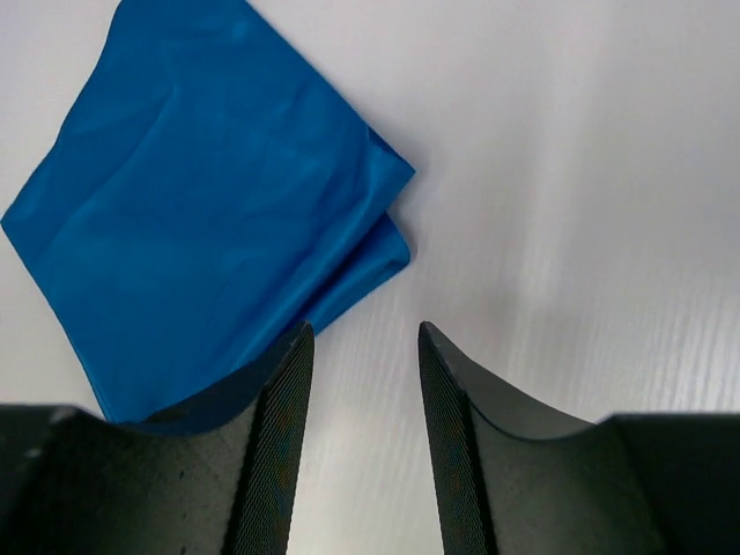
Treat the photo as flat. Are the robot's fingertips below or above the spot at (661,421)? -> Above
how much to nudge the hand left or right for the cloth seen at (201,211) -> Left: 100 mm
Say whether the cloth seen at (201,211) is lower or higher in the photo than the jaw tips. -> Higher
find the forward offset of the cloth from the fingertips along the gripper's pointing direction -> 122 mm
